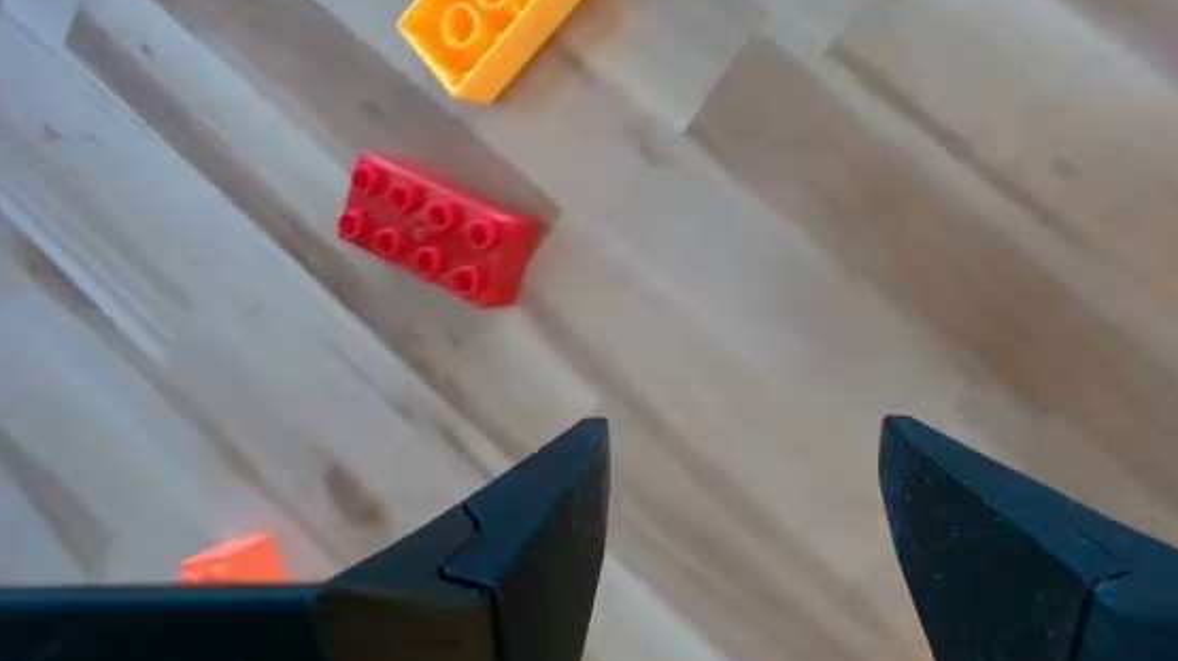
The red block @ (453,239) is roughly 3.2 centimeters across.
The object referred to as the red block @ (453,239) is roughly 6.6 centimeters long.
